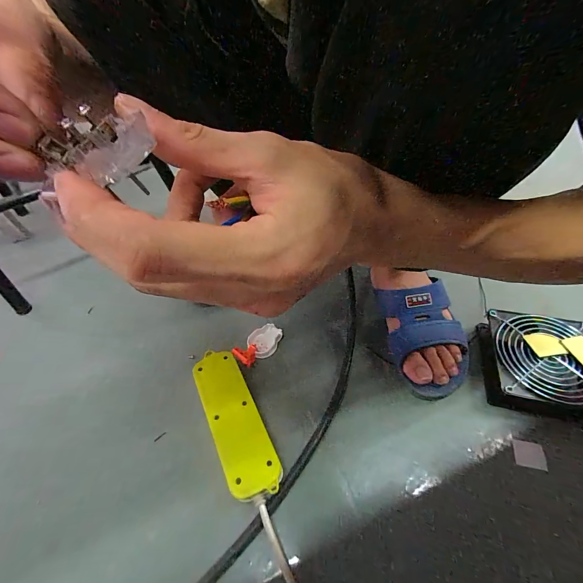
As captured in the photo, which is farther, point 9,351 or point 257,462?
point 9,351

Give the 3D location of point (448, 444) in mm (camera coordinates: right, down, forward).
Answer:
(180, 175, 345)

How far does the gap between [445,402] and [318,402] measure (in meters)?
0.153

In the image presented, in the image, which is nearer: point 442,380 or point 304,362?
point 442,380

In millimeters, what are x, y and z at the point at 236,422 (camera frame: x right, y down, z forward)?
(-63, 150, 346)

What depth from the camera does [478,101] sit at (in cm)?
21.0

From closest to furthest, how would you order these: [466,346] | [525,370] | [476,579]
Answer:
[476,579] → [525,370] → [466,346]

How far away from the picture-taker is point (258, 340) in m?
0.437

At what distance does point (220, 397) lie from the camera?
366mm

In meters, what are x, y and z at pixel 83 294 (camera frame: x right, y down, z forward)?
(-0.362, 0.005, 0.527)

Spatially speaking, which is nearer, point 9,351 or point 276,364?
point 276,364

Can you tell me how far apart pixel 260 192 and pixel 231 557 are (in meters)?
0.342

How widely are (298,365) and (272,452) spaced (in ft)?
0.404

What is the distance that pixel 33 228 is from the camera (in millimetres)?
650

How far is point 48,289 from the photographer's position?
530 millimetres

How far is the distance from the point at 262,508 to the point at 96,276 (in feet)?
1.514

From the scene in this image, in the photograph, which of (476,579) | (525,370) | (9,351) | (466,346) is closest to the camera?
(476,579)

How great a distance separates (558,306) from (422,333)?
27.5 centimetres

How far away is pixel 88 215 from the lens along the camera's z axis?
0.086 meters

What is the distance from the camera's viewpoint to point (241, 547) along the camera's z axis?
0.966ft

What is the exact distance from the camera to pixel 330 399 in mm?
382

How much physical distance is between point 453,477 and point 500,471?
48 mm

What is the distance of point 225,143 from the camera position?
119 mm
